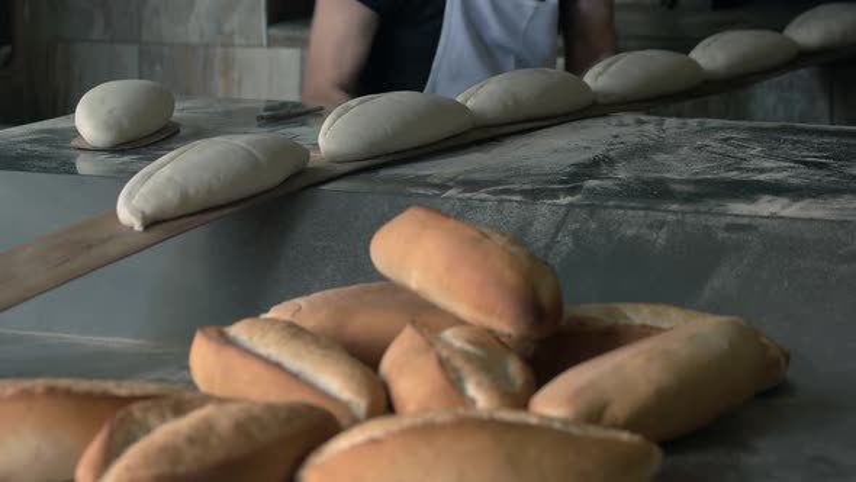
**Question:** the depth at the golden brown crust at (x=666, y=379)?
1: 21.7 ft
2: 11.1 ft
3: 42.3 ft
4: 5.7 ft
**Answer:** 4

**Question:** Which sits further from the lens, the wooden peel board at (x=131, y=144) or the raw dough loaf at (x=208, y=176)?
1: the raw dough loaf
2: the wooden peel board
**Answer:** 2

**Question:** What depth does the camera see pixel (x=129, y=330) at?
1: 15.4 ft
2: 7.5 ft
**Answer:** 2

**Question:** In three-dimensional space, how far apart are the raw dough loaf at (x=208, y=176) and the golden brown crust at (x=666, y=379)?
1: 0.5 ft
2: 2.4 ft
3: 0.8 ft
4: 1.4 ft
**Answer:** 2

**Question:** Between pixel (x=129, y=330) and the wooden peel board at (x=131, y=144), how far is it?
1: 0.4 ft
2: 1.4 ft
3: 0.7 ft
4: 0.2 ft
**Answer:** 2

